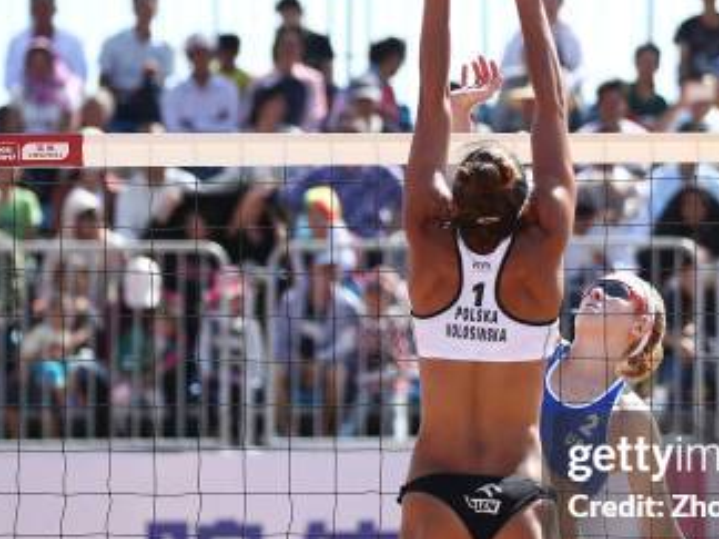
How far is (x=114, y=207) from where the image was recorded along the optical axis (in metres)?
24.5

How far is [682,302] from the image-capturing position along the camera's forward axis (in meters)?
21.7

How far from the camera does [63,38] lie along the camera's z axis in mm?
27070

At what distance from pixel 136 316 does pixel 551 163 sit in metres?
9.81

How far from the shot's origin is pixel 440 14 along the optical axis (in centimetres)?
1183

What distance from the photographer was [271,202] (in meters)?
23.6

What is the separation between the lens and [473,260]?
1170cm

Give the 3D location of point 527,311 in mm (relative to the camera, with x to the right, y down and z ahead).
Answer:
(402, 101, 11683)

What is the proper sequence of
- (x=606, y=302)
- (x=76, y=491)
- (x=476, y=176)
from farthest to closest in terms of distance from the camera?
(x=76, y=491) > (x=606, y=302) > (x=476, y=176)

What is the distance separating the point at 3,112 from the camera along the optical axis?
86.6 feet

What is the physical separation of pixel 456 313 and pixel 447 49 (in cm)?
65

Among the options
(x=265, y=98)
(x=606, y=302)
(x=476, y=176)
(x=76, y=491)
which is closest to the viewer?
(x=476, y=176)

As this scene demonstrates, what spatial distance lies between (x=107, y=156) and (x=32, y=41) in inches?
471

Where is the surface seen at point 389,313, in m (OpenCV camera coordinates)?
(0.13, 0.19, 21.33)

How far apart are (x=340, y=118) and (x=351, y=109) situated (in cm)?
8

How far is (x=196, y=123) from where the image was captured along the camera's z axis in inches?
1039

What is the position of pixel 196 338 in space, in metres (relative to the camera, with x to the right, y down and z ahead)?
(-0.72, 0.30, 21.54)

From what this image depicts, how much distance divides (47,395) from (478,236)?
10018 mm

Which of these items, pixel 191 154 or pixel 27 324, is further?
pixel 27 324

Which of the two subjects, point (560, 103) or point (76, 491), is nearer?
point (560, 103)

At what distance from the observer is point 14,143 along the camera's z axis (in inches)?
592

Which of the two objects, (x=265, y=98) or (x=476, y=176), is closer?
(x=476, y=176)

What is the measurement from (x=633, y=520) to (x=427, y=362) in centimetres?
465
